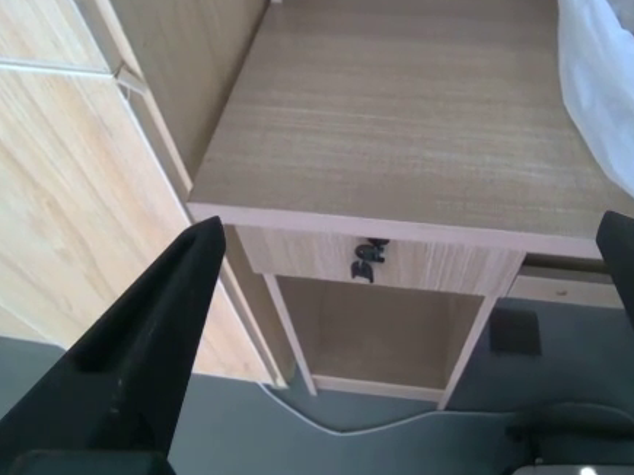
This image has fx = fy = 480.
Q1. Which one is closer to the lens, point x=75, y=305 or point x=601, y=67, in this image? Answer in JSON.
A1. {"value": "point x=601, y=67"}

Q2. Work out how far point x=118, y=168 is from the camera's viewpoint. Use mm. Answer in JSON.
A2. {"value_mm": 479}

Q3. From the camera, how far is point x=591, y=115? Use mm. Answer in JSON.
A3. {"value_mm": 423}

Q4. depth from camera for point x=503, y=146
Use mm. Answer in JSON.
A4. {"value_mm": 461}

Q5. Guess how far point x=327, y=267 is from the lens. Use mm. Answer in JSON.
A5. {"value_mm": 528}

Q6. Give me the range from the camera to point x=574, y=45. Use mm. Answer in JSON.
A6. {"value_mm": 439}

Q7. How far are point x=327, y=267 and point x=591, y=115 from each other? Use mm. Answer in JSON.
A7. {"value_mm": 297}

